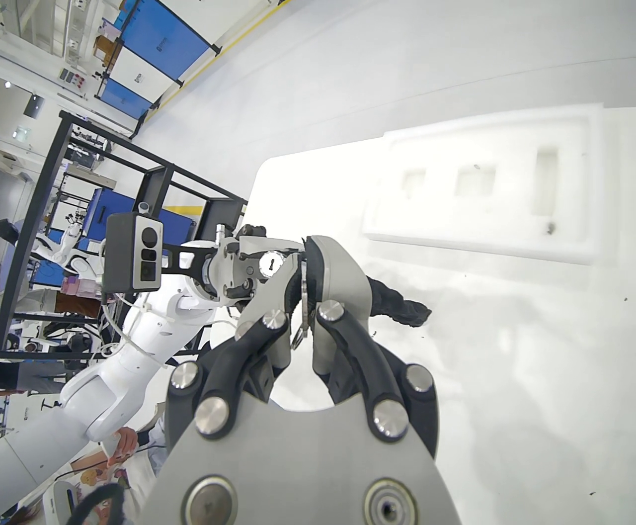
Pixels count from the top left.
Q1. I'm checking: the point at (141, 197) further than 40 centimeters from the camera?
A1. yes

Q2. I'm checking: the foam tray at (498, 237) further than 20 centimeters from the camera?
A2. yes

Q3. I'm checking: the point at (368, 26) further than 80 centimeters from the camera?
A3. yes

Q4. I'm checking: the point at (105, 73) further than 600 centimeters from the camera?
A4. no

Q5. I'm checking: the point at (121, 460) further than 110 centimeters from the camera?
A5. no

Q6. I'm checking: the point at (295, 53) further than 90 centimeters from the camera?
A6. yes

